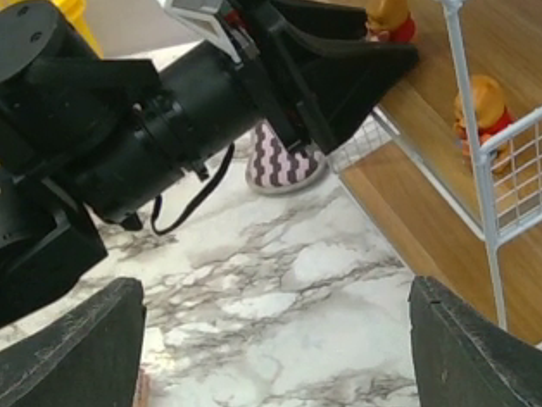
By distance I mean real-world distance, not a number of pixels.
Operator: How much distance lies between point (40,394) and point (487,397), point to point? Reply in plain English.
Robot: ~0.058 meters
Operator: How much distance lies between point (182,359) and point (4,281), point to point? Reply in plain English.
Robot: ~0.323 meters
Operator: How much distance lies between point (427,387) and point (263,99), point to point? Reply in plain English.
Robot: ~0.261 meters
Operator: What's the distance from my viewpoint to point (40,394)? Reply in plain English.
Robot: Approximately 0.091 meters.
